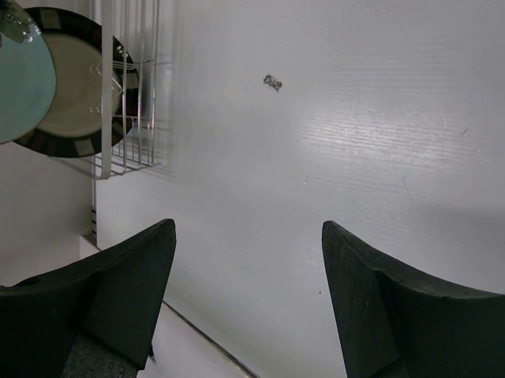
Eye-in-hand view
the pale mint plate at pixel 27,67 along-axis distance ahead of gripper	27.0 cm
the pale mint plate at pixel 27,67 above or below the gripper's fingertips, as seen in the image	above
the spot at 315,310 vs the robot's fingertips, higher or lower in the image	lower
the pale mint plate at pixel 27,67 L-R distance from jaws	left by 28.0 cm
